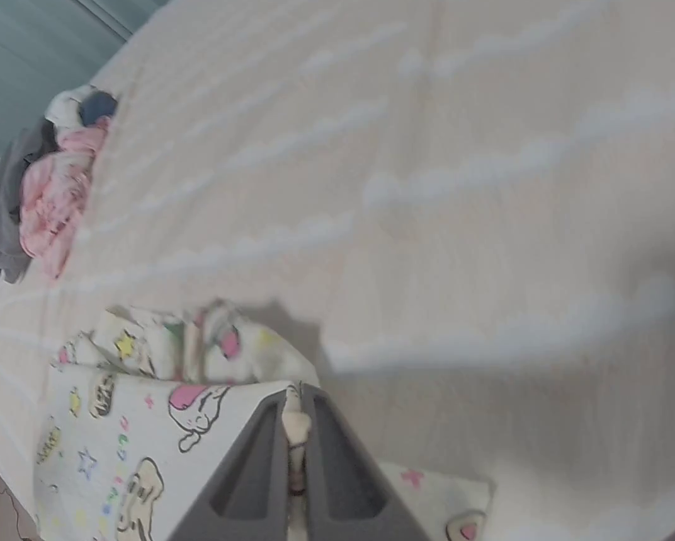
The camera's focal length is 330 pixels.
Could you estimate how far the point at (39, 368) is from the camera (cm)? Roughly 32.7 centimetres from the viewpoint.
Guess how far the point at (242, 403) is from the lens. Use cm. That's 10.4 centimetres.
Find the distance between the point at (479, 49) and the camera. Use cm. The point at (479, 49) sits about 16.1 centimetres away.
Checking: how far is the point at (149, 376) from my camera right now (cm)? Its depth is about 19.0 centimetres.
